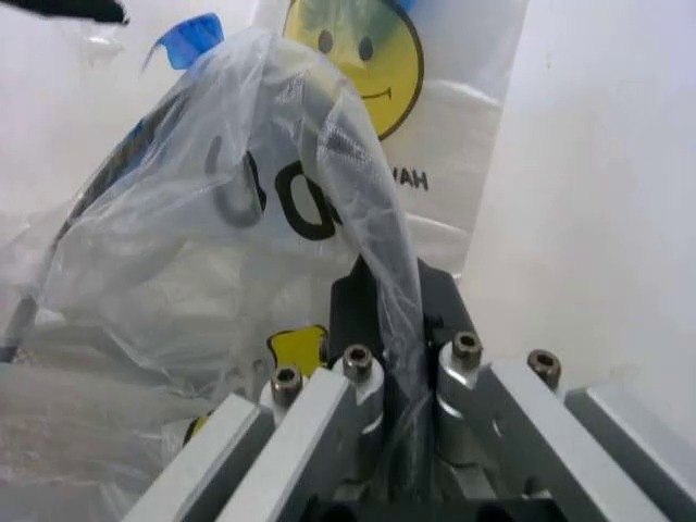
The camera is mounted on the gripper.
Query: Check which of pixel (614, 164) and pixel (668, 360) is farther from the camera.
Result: pixel (668, 360)
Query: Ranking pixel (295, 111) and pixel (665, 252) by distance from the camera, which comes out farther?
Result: pixel (665, 252)
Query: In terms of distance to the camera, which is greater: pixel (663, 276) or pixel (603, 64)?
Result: pixel (663, 276)
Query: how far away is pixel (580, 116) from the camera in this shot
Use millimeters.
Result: ~340 millimeters
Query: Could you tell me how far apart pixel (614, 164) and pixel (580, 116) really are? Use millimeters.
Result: ~52 millimeters
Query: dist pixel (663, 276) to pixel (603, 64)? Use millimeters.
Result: ~186 millimeters
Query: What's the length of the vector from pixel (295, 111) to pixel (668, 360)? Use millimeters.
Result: ~498 millimeters
